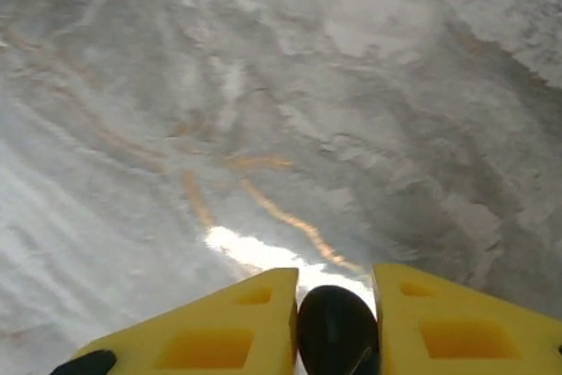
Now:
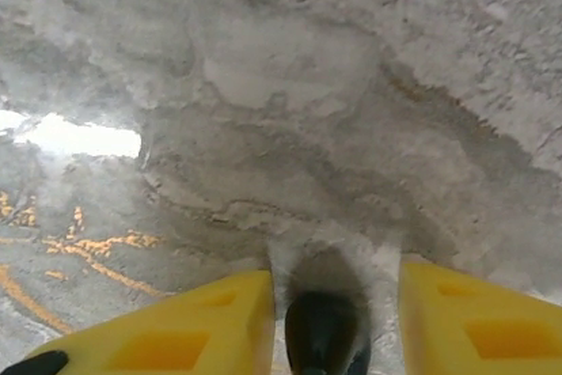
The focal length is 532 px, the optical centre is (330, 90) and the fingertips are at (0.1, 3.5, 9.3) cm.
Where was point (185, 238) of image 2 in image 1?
[301, 164]
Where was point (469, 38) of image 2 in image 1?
[514, 0]
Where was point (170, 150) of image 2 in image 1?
[299, 87]
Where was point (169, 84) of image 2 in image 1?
[303, 37]
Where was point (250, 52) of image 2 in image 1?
[356, 14]
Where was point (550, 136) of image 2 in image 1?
out of view
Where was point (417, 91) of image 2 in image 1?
[475, 45]
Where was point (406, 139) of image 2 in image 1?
[468, 87]
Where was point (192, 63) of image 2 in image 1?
[318, 22]
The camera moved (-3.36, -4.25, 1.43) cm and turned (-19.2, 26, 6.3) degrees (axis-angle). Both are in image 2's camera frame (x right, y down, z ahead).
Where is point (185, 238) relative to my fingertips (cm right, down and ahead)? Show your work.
In image 1: (301, 164)
Lens distortion: small
Corrected for the turn = (301, 164) rotated by (19.2, -26, -6.3) degrees = (29, -3)
Parallax in y = -3 − 238 = -241 px
Pixels from centre = -3 − 90 = -93 px
Depth = (focal length × move down − pixels from centre × move ahead) ÷ parallax = (532 × (-4.25) − (-93) × 1.43) ÷ (-241) = (-2261 − (-132.99)) ÷ (-241) = -2128.01 ÷ (-241) = 8.8 cm
Right of the camera = (x − centre x) × depth ÷ focal length = (185 − 330) × 8.8 ÷ 532 = -2.4 cm
Down from the camera = (y − centre y) × depth ÷ focal length = (238 − 90) × 8.8 ÷ 532 = 2.4 cm
Offset = (right, down, depth) − fingertips = (-2.4, 2.4, 8.8) − (0.1, 3.5, 9.3) = (-2.5, -1.1, -0.5) cm
If I closed now, would that point be between the fingertips? maybe
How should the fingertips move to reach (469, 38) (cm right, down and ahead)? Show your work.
In image 1: (514, 0)
Lens distortion: small
Corrected for the turn = (514, 0) rotated by (19.2, -26, -6.3) degrees = (248, -204)
Parallax in y = -204 − 38 = -242 px
Pixels from centre = -204 − 90 = -294 px
Depth = (focal length × move down − pixels from centre × move ahead) ÷ parallax = (532 × (-4.25) − (-294) × 1.43) ÷ (-242) = (-2261 − (-420.42)) ÷ (-242) = -1840.58 ÷ (-242) = 7.6 cm
Right of the camera = (x − centre x) × depth ÷ focal length = (469 − 330) × 7.6 ÷ 532 = 2.0 cm
Down from the camera = (y − centre y) × depth ÷ focal length = (38 − 90) × 7.6 ÷ 532 = -0.7 cm
Offset = (right, down, depth) − fingertips = (2.0, -0.7, 7.6) − (0.1, 3.5, 9.3) = (1.9, -4.2, -1.7) cm
If I closed now, would that point be between the fingertips? no
